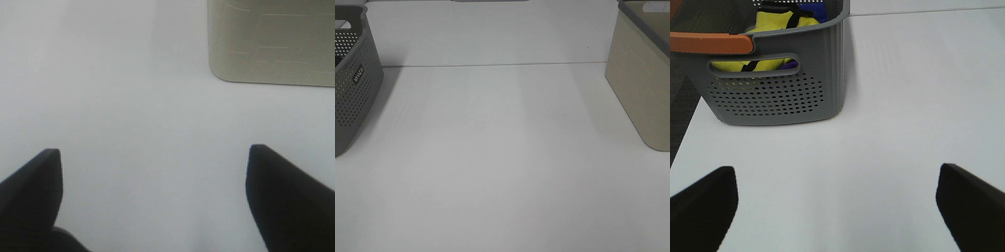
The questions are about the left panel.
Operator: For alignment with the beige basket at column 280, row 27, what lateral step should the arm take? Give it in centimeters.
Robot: right: 15.0
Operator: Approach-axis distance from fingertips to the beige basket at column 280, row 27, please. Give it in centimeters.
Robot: 26.0
